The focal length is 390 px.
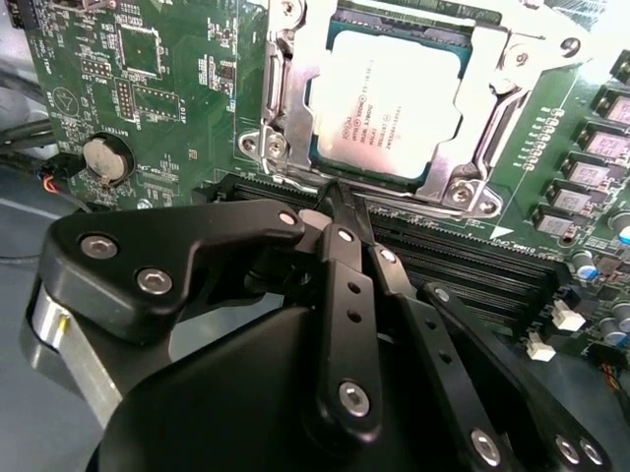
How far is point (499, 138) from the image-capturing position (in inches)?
4.97

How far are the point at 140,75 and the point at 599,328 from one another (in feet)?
0.71

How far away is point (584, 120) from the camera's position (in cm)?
12.1

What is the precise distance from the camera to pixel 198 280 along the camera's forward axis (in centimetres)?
9.6

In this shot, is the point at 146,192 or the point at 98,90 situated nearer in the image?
the point at 98,90

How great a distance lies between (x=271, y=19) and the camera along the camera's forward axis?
0.12 meters

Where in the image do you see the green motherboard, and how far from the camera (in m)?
[157,89], 0.153 m

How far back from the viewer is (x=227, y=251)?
9.7 centimetres

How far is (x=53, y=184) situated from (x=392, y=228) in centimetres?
14.8

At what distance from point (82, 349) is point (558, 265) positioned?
6.25 inches

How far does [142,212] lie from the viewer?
0.286 ft

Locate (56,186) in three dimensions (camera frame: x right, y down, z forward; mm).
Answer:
(-114, -21, 171)

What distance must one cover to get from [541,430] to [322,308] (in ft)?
0.17

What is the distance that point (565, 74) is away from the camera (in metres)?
0.12

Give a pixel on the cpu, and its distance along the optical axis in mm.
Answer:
[386, 109], 127 mm

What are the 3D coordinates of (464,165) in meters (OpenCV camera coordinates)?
(0.052, -0.023, 0.133)

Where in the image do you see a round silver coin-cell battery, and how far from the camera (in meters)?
(103, 160), 0.173 meters

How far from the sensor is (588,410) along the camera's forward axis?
0.517 feet

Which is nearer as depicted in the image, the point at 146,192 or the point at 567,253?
the point at 567,253
